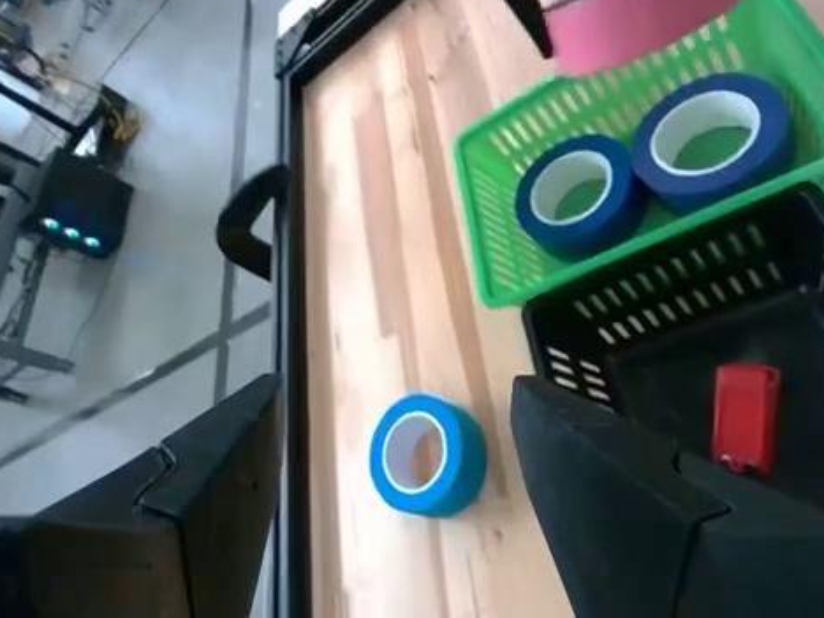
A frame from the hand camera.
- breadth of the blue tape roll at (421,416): 2.5 in
